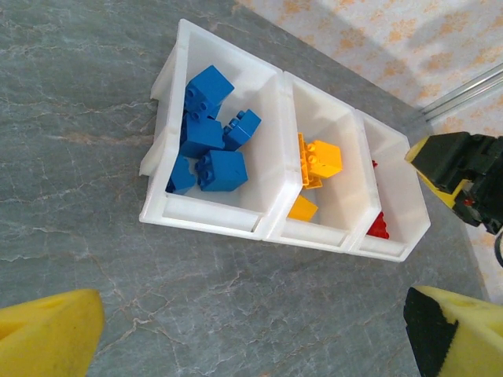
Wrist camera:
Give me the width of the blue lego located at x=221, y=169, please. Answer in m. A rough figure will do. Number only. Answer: 0.05
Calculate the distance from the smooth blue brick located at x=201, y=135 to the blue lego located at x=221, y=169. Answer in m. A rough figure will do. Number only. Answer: 0.04
